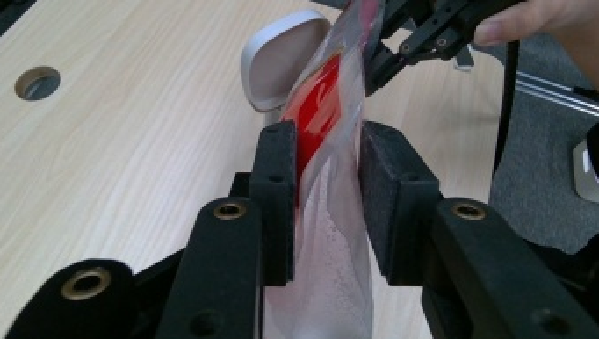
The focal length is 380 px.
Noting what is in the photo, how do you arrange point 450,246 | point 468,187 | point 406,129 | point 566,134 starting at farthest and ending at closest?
point 566,134 > point 406,129 > point 468,187 > point 450,246

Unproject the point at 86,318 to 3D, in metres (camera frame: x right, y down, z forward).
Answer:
(-0.030, 0.021, 0.055)

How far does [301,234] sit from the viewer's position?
10.2 cm

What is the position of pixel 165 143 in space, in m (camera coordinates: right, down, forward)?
(-0.143, -0.028, 0.409)

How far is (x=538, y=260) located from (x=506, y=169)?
3.927 feet

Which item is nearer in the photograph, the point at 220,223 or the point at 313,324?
the point at 220,223

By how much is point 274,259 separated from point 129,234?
32.2cm

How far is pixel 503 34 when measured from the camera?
9.71 inches

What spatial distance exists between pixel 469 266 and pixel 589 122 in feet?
4.803

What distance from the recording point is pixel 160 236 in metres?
0.367

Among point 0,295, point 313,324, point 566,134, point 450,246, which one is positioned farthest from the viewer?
point 566,134

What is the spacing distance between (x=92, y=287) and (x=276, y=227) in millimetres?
37

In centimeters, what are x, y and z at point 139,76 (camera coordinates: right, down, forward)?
(-18.8, -11.0, 44.5)

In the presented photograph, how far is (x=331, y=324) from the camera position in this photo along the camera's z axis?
0.112 m

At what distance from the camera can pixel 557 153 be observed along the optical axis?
1147mm

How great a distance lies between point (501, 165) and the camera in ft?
3.666

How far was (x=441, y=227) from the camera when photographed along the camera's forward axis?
7.4cm

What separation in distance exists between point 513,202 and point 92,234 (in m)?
1.067

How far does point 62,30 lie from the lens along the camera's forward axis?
46.8 centimetres

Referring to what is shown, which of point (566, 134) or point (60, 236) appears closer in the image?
point (60, 236)

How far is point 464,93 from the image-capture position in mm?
455

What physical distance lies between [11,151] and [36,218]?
8.6 cm

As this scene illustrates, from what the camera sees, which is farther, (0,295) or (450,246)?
(0,295)
